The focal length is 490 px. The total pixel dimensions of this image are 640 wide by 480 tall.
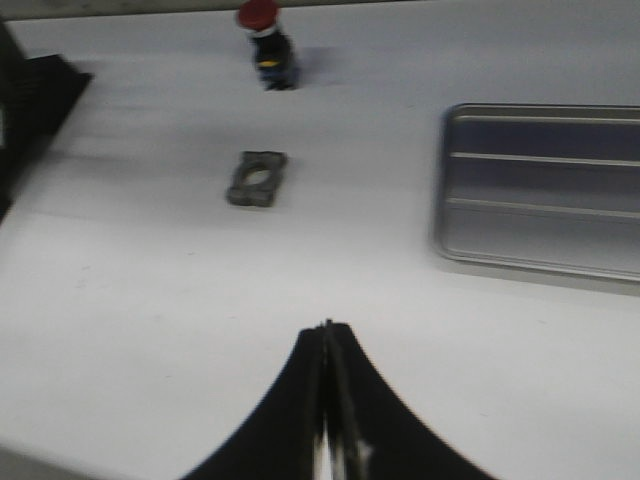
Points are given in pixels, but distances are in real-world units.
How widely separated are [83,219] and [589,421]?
1.348ft

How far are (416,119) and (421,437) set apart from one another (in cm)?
37.9

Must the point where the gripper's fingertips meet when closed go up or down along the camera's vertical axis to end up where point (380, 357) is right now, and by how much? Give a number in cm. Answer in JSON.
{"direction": "down", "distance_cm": 5.1}

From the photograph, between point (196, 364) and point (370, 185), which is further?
point (370, 185)

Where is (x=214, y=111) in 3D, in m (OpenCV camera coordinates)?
(-0.100, -0.114, 0.481)

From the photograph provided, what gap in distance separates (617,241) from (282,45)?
0.312m

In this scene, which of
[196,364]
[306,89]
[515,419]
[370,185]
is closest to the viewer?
[515,419]

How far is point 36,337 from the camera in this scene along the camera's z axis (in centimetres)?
38.3

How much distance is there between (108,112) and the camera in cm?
51.4

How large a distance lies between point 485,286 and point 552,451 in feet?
0.338

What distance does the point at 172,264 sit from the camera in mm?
393

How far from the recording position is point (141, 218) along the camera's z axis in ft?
1.398

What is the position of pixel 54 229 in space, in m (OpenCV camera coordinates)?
(-0.233, 0.001, 0.441)

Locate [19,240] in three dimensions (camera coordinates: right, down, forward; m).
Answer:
(-0.265, 0.010, 0.442)

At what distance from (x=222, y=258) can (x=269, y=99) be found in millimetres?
174

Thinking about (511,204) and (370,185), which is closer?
(511,204)

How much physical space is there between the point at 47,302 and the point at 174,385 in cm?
14.2

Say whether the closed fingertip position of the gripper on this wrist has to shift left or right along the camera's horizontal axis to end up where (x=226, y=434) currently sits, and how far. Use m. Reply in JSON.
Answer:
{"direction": "left", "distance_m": 0.060}

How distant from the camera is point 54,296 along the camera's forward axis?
401 millimetres

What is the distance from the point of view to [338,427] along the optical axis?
8.4cm

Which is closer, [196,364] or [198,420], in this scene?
[198,420]

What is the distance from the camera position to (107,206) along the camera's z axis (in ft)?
1.452

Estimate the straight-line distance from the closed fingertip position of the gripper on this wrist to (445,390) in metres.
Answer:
0.209

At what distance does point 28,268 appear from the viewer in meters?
0.423

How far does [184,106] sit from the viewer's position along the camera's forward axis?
495 mm

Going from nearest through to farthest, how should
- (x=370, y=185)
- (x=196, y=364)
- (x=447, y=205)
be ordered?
(x=196, y=364) < (x=447, y=205) < (x=370, y=185)

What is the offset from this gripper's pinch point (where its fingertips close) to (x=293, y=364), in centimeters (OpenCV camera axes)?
(-0.7, -0.6, -2.3)
